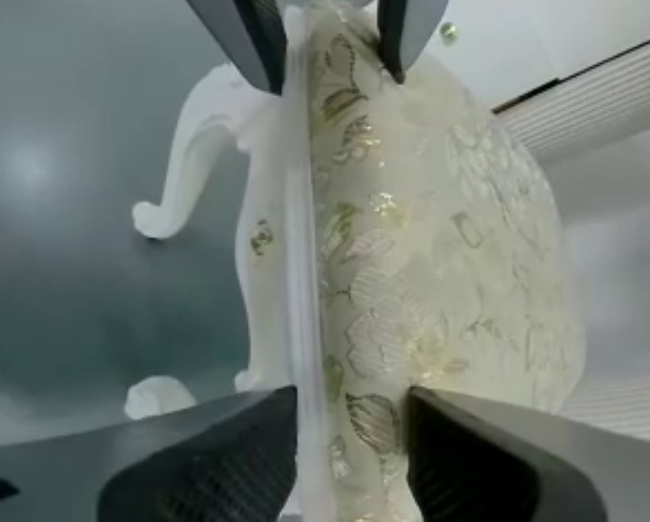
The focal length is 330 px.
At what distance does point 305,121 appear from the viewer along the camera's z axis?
0.416 feet

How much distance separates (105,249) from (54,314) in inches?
4.41

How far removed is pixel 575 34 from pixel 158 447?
0.59m

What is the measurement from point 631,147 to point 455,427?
0.98 m

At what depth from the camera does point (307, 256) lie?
0.391ft

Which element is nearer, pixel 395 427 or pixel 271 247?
pixel 395 427

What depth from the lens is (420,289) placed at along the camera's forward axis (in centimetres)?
11.7

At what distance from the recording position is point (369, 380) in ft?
0.35

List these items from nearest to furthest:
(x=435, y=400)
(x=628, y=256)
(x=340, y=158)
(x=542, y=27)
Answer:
(x=435, y=400), (x=340, y=158), (x=542, y=27), (x=628, y=256)

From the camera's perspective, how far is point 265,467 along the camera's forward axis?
0.10 meters

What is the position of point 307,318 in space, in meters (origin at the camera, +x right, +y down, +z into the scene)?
(-0.006, 0.020, 0.116)

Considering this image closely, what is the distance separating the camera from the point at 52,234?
40.6cm

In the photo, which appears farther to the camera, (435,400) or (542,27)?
(542,27)

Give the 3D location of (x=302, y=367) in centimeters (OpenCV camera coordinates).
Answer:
(-0.8, 3.7, 11.5)

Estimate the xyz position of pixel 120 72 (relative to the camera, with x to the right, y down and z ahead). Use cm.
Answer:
(-38.0, -33.5, 51.8)

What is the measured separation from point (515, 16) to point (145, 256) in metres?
0.66

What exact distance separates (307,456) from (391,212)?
9.2 centimetres

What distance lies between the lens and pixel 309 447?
0.368ft

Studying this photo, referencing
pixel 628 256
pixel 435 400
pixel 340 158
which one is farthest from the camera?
pixel 628 256

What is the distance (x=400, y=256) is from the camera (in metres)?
0.12

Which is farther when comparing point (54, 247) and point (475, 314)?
point (54, 247)

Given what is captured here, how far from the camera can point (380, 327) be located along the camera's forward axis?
0.360ft
